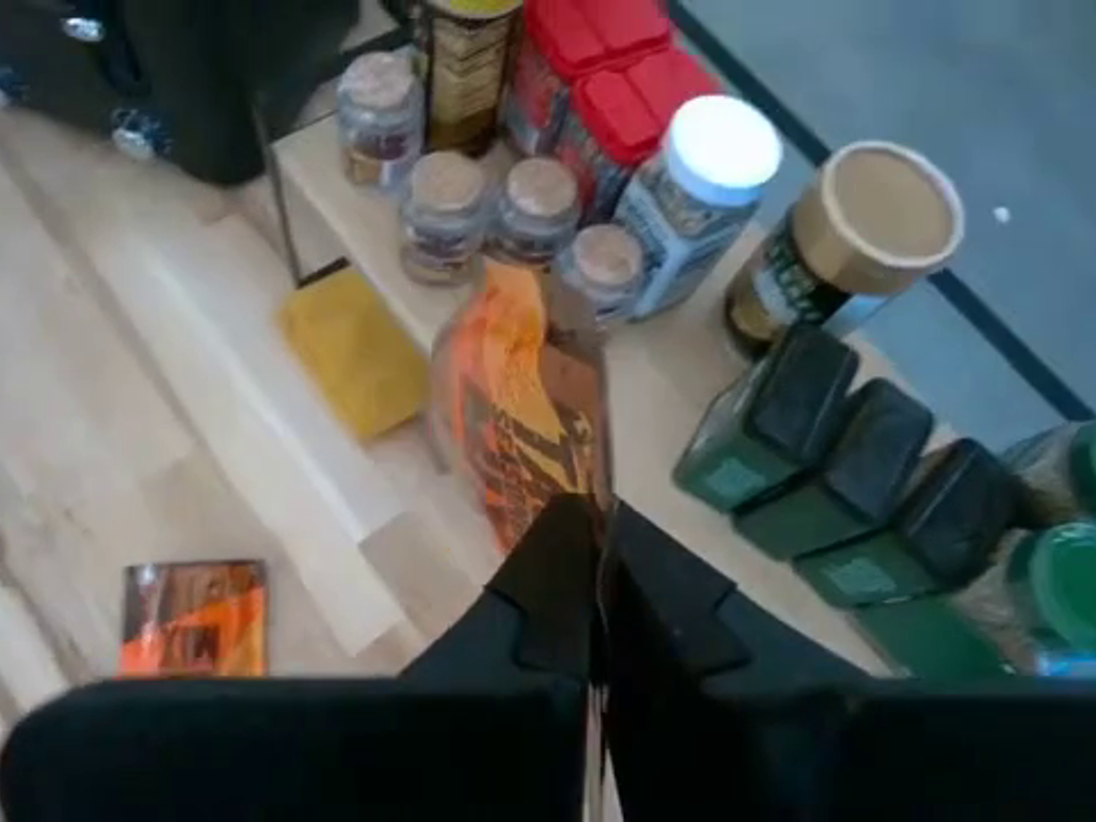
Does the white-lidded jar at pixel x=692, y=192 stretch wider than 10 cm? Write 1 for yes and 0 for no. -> 0
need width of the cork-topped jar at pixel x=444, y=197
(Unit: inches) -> 1.4 in
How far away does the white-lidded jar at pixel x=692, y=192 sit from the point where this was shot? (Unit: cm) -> 28.9 cm
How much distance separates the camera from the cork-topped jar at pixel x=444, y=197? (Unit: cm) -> 31.2 cm
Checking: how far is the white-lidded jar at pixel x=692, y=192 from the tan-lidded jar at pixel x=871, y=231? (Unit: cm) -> 6.8 cm
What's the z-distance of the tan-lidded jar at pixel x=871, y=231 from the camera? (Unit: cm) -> 27.5 cm
